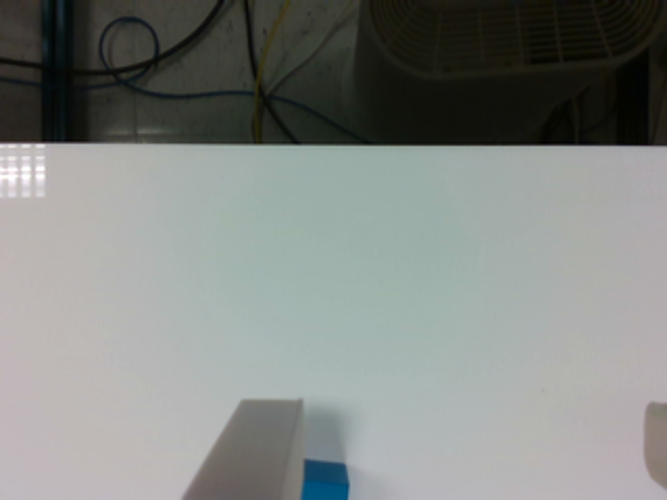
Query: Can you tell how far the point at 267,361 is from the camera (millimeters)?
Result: 333 mm.
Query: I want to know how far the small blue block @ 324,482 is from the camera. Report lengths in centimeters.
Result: 30.8 cm.
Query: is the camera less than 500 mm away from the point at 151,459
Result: Yes.
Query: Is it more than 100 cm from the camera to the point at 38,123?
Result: Yes.
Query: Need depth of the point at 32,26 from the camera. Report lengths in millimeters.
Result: 1273 mm.
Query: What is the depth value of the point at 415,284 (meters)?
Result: 0.333 m.
